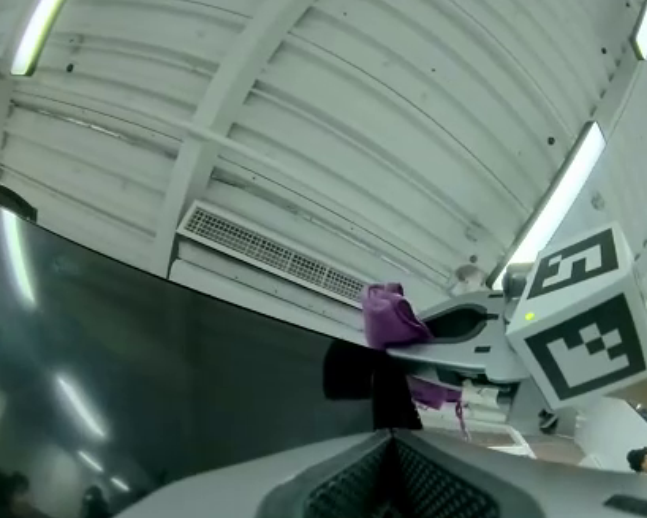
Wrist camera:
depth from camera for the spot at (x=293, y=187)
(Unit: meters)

1.34 m.

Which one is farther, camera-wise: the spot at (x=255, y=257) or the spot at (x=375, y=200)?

The spot at (x=375, y=200).

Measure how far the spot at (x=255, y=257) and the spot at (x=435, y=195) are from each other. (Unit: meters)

1.05 m.

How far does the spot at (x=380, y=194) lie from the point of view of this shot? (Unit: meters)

1.34 m.

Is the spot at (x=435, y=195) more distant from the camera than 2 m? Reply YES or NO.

NO.

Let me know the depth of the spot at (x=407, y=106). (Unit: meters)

1.19 m.

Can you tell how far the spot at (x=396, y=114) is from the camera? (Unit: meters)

1.21 m.

